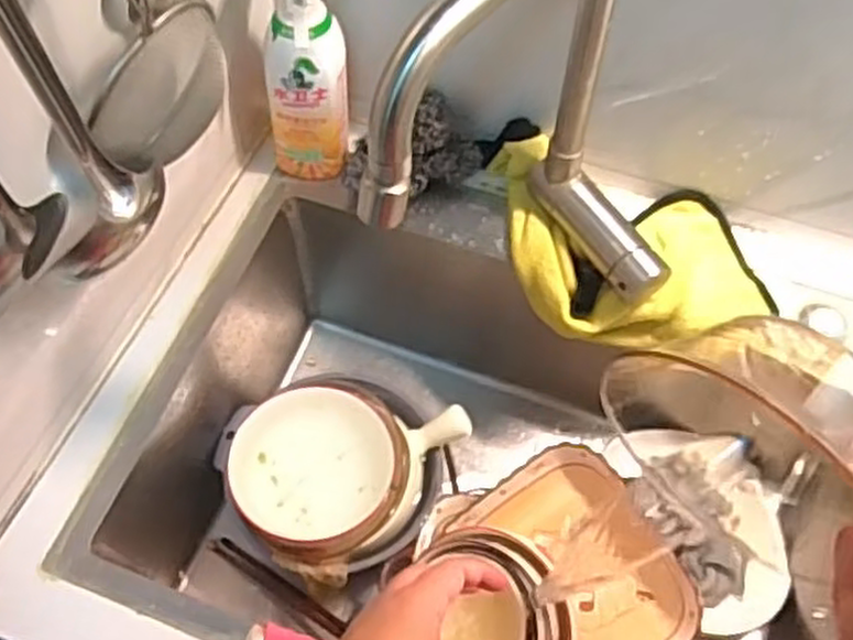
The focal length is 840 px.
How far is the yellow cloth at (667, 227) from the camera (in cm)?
72.3
